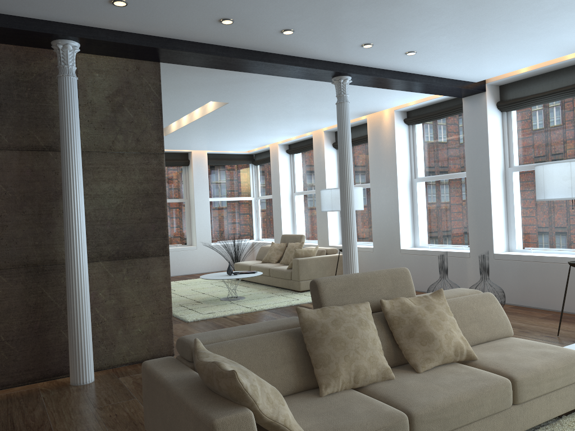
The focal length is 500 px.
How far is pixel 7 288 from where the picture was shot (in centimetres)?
418

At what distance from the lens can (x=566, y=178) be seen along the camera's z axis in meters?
4.69

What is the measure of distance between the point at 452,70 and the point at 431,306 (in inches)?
153

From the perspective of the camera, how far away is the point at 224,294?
852cm

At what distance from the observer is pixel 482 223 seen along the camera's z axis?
22.8 ft

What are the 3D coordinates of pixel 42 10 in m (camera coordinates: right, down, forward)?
(-1.88, -1.57, 3.82)

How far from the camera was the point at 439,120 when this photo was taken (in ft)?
26.2

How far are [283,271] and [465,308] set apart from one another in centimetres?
545

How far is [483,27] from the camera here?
4.63 m

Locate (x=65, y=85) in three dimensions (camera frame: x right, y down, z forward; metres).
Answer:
(-1.86, -1.09, 4.19)

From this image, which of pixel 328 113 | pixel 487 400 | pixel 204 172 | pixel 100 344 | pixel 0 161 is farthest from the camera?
pixel 204 172

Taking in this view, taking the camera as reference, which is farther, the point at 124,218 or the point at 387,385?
the point at 124,218

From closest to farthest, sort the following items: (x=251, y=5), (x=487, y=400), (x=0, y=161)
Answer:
(x=487, y=400)
(x=251, y=5)
(x=0, y=161)

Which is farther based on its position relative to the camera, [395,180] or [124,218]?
[395,180]

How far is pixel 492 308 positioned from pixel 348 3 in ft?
8.48

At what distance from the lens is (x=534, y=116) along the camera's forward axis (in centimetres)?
662

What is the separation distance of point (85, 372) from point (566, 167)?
4702 millimetres

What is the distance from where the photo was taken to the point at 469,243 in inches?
281

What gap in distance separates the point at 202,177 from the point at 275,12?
8.51 metres

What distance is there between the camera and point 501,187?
692 cm

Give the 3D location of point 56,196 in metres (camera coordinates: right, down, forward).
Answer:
(-2.04, -0.17, 4.40)

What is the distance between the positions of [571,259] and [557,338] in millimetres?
1403
